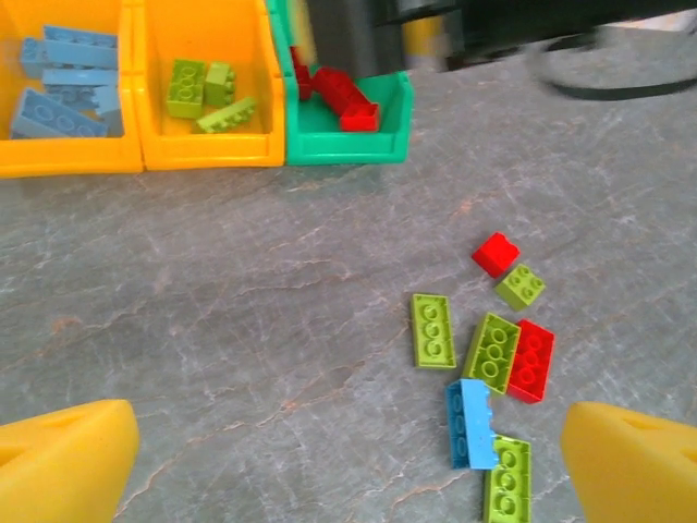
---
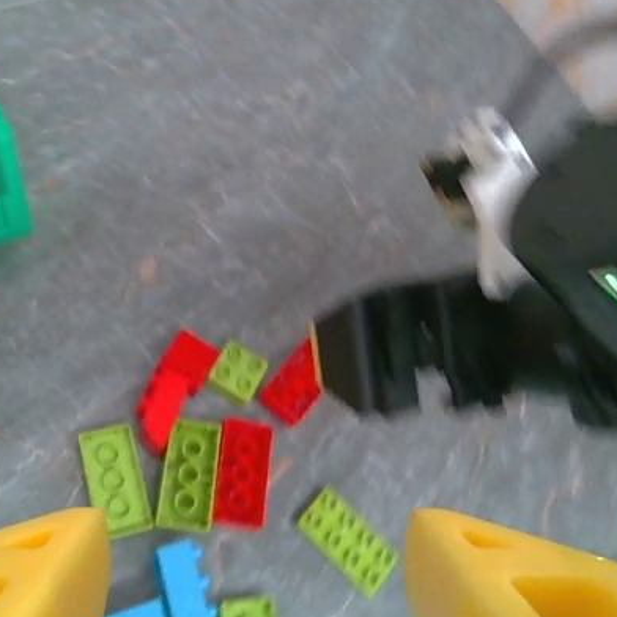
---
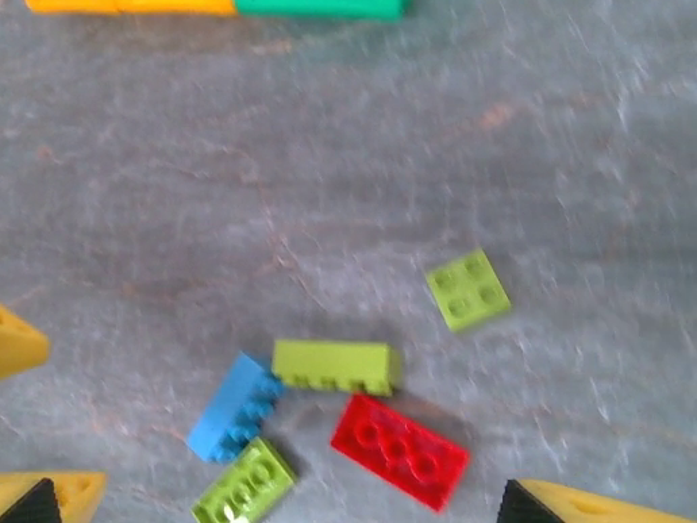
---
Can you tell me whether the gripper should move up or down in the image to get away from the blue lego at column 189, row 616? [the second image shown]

up

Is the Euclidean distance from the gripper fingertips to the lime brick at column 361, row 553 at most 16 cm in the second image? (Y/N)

N

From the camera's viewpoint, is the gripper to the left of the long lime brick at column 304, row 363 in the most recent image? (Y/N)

Y

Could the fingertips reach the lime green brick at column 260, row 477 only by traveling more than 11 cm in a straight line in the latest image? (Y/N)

Y

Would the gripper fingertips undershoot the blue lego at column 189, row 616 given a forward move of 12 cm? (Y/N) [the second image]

Y

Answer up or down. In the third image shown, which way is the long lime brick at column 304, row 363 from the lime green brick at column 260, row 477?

up

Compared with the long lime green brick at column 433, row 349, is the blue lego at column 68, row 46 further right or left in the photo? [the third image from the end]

left

